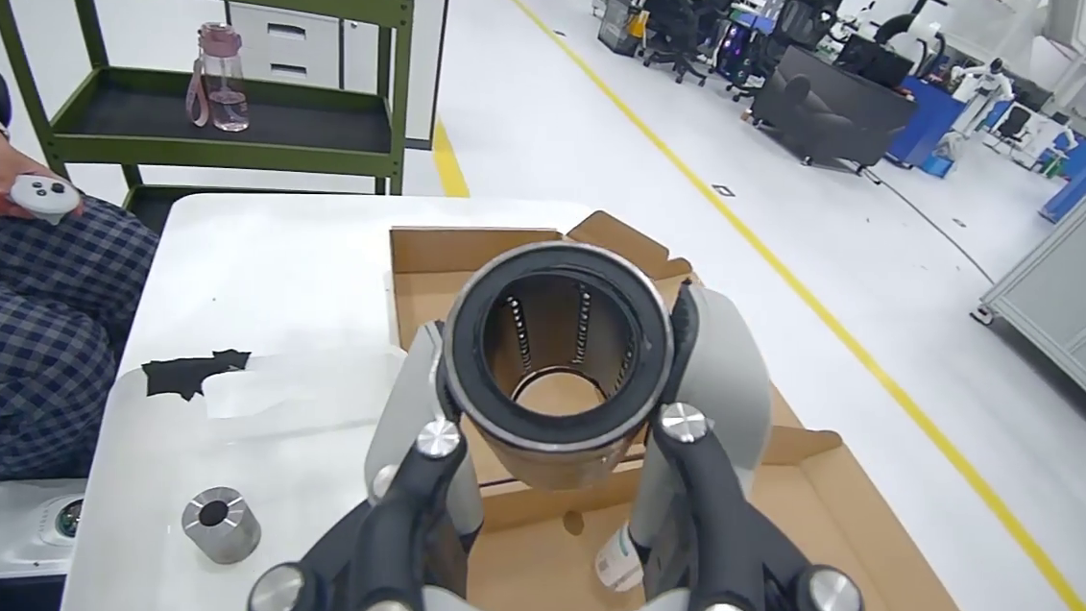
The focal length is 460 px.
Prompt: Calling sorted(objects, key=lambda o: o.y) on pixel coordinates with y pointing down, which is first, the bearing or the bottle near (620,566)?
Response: the bearing

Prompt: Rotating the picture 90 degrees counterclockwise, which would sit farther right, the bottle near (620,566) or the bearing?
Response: the bottle

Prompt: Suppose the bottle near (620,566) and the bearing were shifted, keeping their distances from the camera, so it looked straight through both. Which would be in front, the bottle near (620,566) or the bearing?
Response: the bearing

